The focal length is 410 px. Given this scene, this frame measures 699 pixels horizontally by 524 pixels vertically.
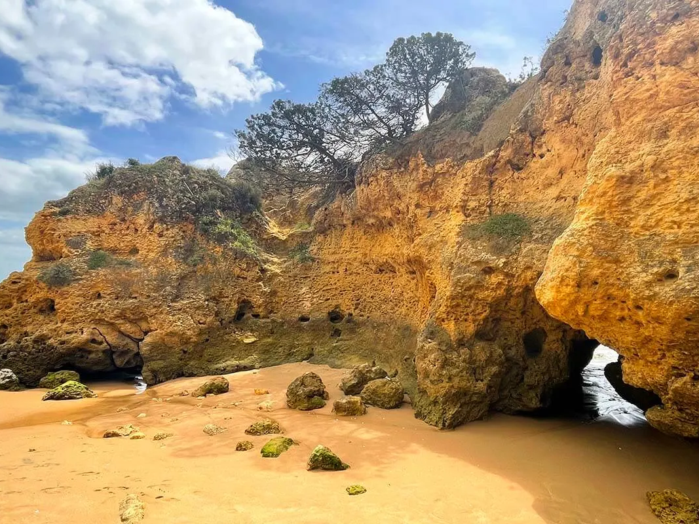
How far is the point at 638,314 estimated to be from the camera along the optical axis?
466 centimetres

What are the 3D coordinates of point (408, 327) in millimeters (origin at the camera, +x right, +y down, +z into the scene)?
(1451, 1621, 10108)

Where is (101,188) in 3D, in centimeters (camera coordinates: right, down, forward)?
(-774, -231, 1266)

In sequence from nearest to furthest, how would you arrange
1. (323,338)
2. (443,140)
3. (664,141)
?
(664,141)
(443,140)
(323,338)

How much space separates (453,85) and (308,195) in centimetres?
729

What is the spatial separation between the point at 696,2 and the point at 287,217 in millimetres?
13498

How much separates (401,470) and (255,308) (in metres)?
8.27

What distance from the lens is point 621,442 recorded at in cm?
610

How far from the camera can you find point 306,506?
391cm

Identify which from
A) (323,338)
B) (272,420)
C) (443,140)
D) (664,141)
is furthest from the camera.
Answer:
(323,338)

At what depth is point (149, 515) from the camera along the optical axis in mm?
3489

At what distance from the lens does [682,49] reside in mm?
4954

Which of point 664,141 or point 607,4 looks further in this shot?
point 607,4

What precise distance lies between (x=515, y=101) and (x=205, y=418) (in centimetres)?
909

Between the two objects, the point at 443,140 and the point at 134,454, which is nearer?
the point at 134,454

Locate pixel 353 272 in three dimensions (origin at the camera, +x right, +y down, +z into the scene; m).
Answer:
(0.11, 0.32, 12.38)

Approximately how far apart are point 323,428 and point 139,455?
264cm

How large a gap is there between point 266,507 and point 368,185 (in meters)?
9.04

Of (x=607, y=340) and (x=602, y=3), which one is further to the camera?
(x=602, y=3)

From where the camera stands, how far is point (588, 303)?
5.01 meters

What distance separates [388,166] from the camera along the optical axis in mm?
11077

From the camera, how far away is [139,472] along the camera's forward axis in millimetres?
4585

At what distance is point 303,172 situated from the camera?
14415mm
